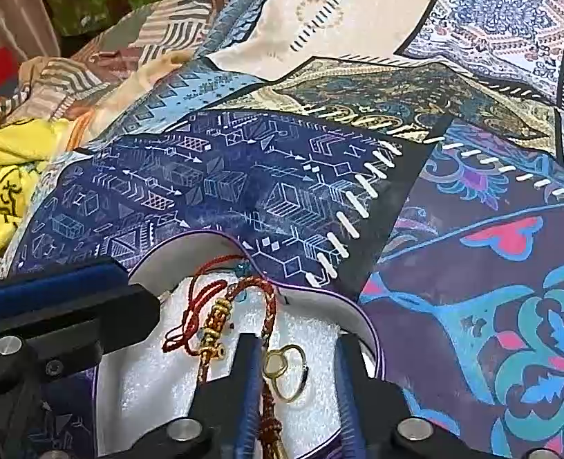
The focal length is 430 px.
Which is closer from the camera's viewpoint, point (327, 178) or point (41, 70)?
point (327, 178)

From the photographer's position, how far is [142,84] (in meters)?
0.482

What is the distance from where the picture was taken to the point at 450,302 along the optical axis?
0.150m

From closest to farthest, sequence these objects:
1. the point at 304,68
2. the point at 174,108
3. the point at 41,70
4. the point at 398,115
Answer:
the point at 398,115, the point at 174,108, the point at 304,68, the point at 41,70

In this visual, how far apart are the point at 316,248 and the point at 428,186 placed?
0.186 ft

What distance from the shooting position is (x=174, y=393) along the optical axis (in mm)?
135

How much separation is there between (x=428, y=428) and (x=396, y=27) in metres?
0.448

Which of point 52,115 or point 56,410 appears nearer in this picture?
point 56,410

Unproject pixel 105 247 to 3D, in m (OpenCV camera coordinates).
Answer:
(-0.087, 0.008, 0.198)

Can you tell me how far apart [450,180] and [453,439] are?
0.134 metres

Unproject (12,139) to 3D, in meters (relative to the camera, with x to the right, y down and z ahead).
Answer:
(-0.305, -0.104, 0.407)

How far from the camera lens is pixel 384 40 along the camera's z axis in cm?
41.0

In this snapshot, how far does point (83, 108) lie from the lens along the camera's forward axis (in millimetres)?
680

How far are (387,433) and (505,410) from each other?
0.078 meters

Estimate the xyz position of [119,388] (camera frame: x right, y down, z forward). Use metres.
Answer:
(-0.057, 0.055, 0.134)

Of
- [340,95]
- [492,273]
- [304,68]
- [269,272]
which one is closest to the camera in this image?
[492,273]

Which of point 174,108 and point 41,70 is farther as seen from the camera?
point 41,70

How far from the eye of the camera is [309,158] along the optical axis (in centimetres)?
20.4

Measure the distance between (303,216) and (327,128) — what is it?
0.190 ft

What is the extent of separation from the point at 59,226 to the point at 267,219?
13.1 centimetres

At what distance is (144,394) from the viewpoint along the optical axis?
134mm

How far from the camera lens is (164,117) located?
0.921 feet

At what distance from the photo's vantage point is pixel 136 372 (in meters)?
0.140
